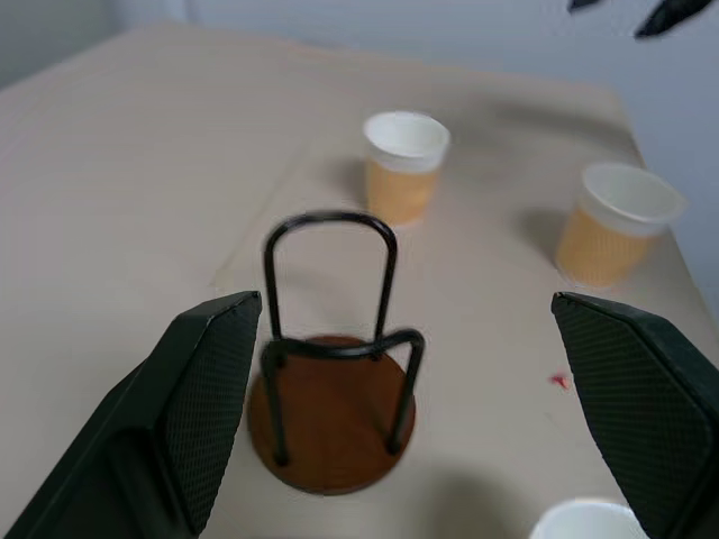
Q: What's the depth of the surface at <589, 185> in this frame?
A: 35 cm
Q: Compute the depth of the surface at <671, 427> in camera coordinates.
A: 6 cm
Q: Is the camera closer to the surface at <657, 410> than to the surface at <588, 316>? Write 1 for yes and 0 for no.
A: 1
